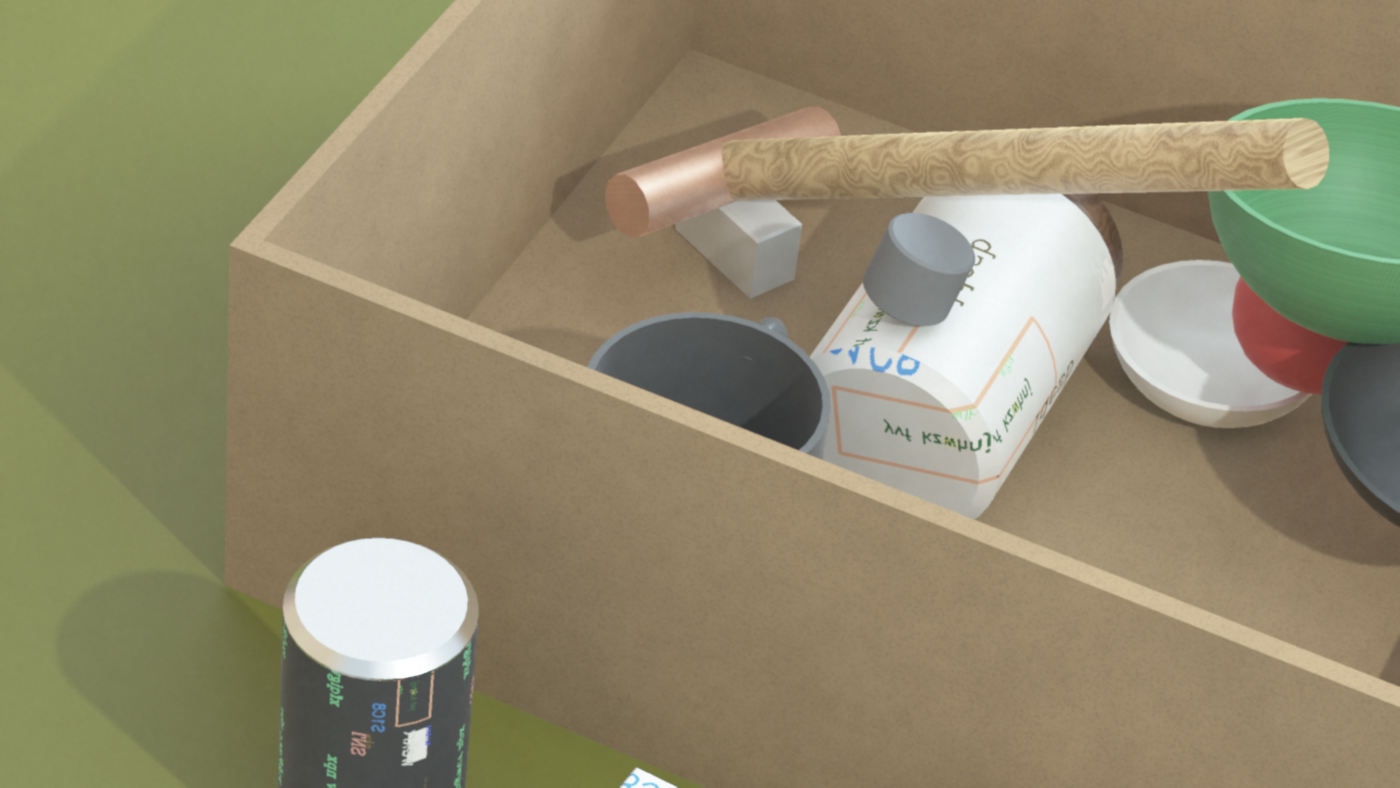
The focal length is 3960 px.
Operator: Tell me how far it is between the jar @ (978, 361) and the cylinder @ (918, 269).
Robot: From the jar @ (978, 361) to the cylinder @ (918, 269) it is 0.05 m.
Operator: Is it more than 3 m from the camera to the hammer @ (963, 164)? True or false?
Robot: False
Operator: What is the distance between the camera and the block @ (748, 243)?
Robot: The block @ (748, 243) appears at a camera distance of 1.63 m.
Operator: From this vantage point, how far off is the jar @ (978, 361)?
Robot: The depth of the jar @ (978, 361) is 1.50 m.
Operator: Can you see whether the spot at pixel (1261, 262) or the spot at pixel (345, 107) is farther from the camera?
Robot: For the spot at pixel (1261, 262) versus the spot at pixel (345, 107), the deeper object is the spot at pixel (345, 107).
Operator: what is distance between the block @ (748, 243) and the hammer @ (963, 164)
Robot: Straight-line distance, the block @ (748, 243) to the hammer @ (963, 164): 0.14 m.
